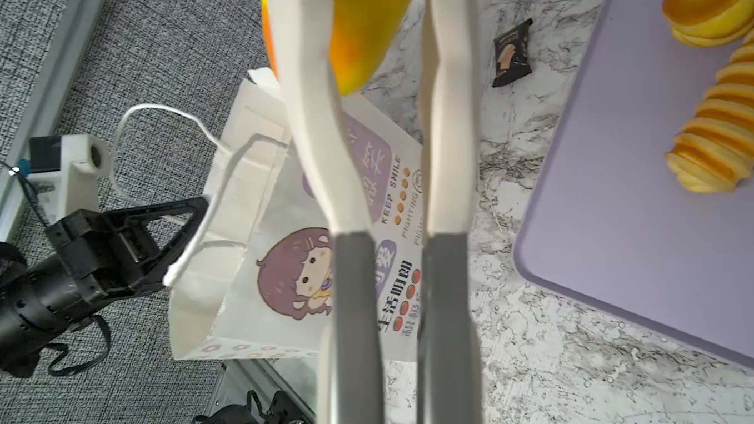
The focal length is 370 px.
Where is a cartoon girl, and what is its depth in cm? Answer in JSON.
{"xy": [297, 263], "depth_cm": 28.8}
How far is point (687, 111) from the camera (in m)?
0.351
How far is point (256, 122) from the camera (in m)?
0.350
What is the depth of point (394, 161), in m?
0.348
